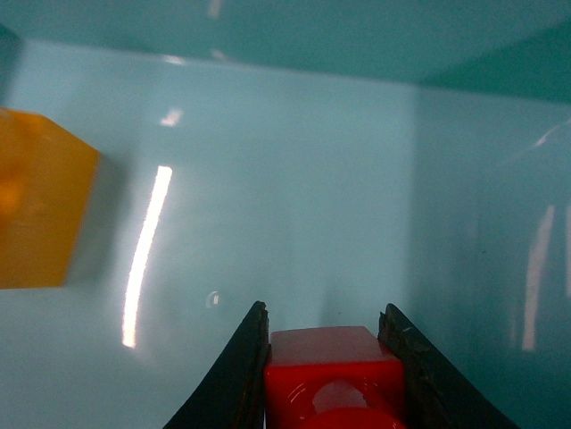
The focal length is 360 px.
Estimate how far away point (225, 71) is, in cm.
17.2
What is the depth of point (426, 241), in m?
0.159
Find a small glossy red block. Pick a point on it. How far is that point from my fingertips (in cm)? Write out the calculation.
Where the fingertips would meet: pixel (322, 304), depth ≈ 10.1 cm
Small glossy red block: pixel (332, 377), depth ≈ 7.2 cm
Forward = object depth - fingertip depth = 7.2 - 10.1 = -2.9 cm
Right of the fingertips ≈ 0.0 cm
Down from the fingertips ≈ 0.8 cm
Total distance = √(forward² + right² + down²) = √((-2.9)² + 0.0² + 0.8²) = 3.0 cm
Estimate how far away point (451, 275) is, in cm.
15.6
